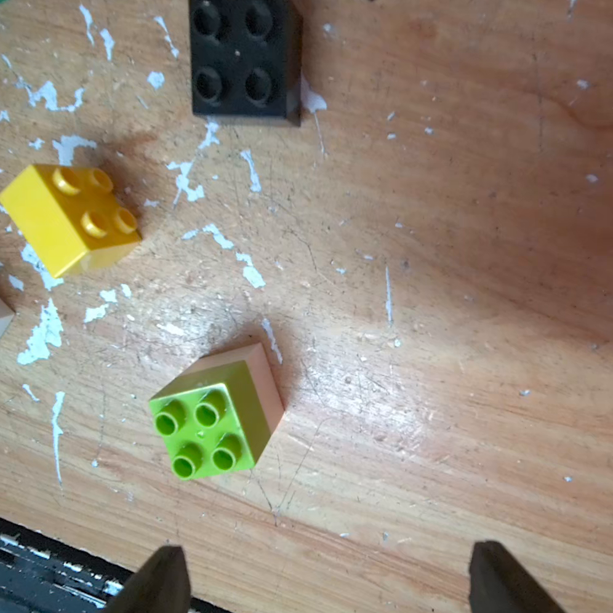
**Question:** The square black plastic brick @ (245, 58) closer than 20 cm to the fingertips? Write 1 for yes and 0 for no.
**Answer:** 1

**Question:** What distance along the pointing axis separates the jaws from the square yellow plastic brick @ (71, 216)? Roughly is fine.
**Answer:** approx. 8 cm

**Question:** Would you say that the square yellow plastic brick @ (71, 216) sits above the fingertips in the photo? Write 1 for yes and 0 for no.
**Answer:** 1

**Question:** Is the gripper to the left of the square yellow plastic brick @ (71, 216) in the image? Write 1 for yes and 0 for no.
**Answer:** 0

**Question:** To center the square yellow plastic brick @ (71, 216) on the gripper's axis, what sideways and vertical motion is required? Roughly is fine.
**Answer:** left 9 cm, then up 6 cm

